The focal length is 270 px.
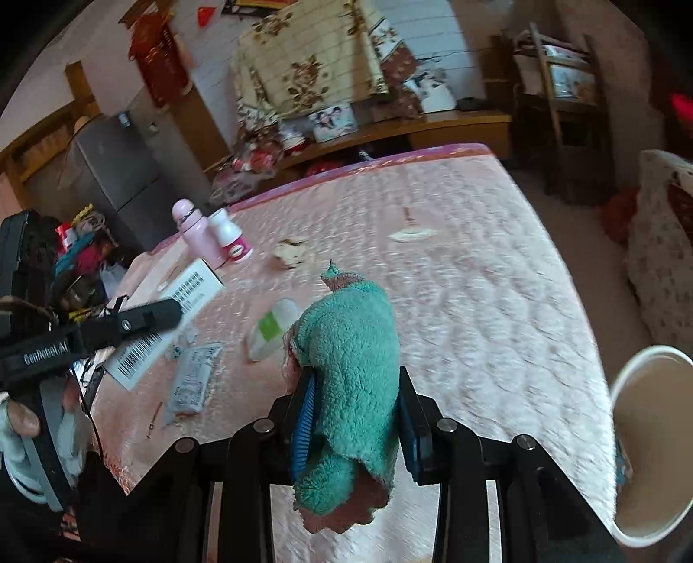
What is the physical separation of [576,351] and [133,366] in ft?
1.095

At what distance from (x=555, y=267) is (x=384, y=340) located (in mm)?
258

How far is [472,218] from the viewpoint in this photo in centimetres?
33.6

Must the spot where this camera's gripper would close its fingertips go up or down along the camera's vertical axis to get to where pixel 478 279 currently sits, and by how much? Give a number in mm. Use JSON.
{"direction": "up", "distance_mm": 66}

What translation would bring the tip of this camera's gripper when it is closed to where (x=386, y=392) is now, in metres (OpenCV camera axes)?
(0.013, -0.006, -0.037)

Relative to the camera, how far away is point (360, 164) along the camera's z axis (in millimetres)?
662

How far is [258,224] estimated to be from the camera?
59.8 centimetres

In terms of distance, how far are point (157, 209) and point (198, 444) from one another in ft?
6.882

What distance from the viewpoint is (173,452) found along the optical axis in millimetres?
58

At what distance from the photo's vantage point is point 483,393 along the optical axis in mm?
183

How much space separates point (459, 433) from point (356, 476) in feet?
0.127

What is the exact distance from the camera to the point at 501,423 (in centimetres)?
16.1

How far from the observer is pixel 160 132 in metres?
1.440

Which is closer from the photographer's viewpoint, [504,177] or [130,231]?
[504,177]

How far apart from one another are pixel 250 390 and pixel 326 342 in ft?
0.673

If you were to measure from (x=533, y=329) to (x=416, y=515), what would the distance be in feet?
0.598

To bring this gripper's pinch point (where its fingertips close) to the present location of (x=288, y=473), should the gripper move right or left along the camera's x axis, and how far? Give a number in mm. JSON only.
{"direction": "left", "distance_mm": 17}

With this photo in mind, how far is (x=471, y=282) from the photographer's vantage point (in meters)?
0.262

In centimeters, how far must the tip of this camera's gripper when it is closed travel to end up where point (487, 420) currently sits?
12.0

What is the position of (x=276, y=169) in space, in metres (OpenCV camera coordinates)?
(-0.405, -0.776, 1.328)

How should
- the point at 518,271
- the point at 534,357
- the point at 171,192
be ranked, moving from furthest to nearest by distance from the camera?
the point at 171,192 → the point at 518,271 → the point at 534,357

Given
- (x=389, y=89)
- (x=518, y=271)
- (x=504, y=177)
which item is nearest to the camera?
(x=518, y=271)

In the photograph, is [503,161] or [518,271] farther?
[503,161]

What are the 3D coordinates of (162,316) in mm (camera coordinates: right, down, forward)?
(-108, 6, 129)

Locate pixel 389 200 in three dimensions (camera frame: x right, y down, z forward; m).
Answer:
(0.073, -0.192, 0.450)

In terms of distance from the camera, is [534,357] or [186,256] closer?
[534,357]

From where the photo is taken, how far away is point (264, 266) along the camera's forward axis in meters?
0.437
